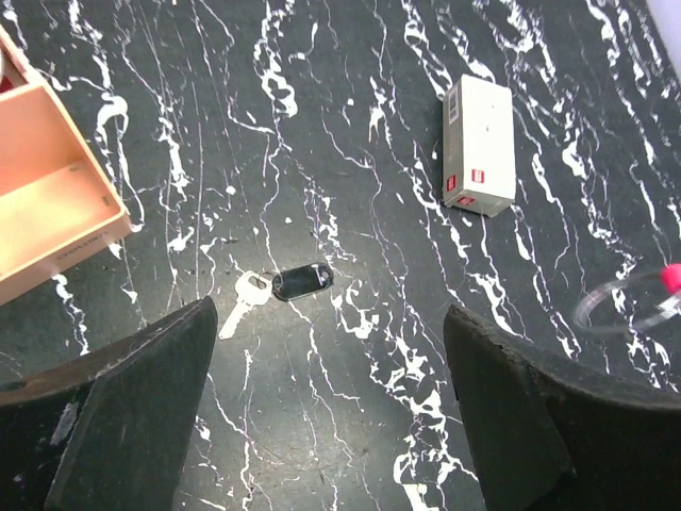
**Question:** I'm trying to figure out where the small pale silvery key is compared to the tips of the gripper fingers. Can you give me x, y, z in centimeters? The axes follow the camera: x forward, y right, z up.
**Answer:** (15.3, -5.7, -0.8)

